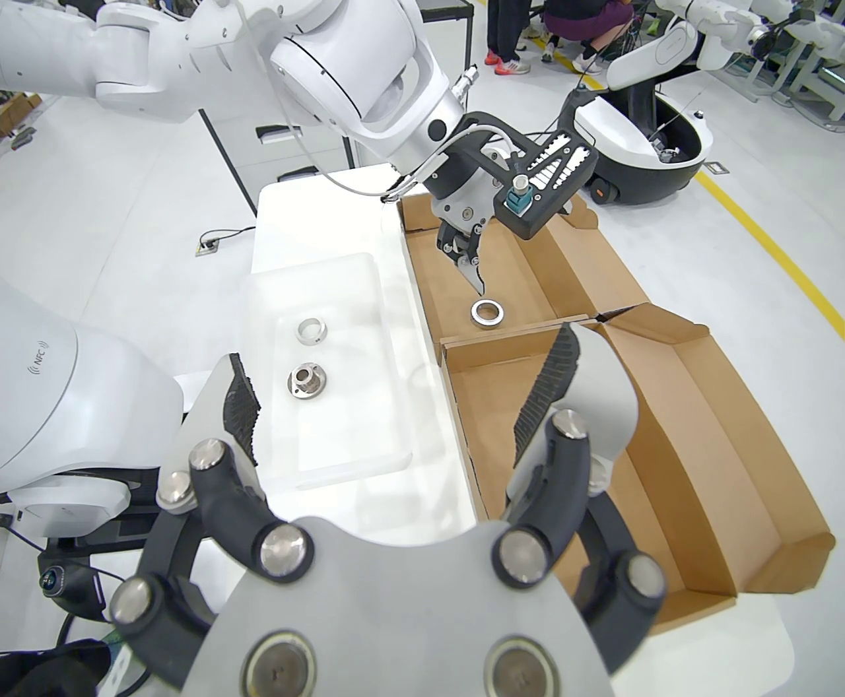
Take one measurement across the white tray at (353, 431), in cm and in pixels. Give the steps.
Real size ~ 30.7 cm
Edge pixels: (304, 265), (340, 481)
Size in the image = sqrt((340 - 304)**2 + (481 - 265)**2) = 219 px
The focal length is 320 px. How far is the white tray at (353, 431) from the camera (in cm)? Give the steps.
Depth = focal length * real size / size in the image = 320 * 30.7 / 219 = 44.9 cm
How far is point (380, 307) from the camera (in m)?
0.53
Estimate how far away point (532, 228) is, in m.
0.21
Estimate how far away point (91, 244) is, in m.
1.72
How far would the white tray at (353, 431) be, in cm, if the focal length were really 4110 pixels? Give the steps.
Depth = focal length * real size / size in the image = 4110 * 30.7 / 219 = 576.2 cm
